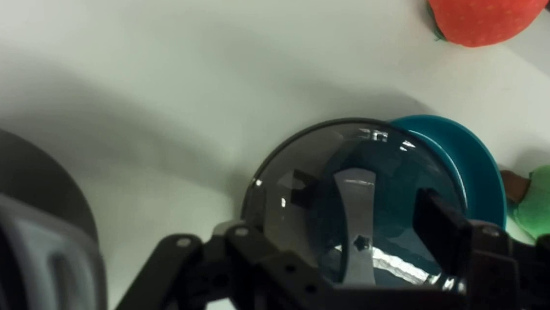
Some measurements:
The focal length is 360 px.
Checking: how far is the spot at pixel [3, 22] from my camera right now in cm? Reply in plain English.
The estimated depth of the spot at pixel [3, 22] from the camera is 15.3 centimetres.
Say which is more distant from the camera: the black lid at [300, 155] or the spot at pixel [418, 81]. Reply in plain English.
Of the black lid at [300, 155] and the spot at pixel [418, 81], the more distant from the viewpoint is the spot at pixel [418, 81].
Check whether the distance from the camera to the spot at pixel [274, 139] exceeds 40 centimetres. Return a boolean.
False
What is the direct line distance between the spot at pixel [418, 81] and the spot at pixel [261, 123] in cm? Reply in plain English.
Between the spot at pixel [418, 81] and the spot at pixel [261, 123], the distance is 9.7 centimetres.
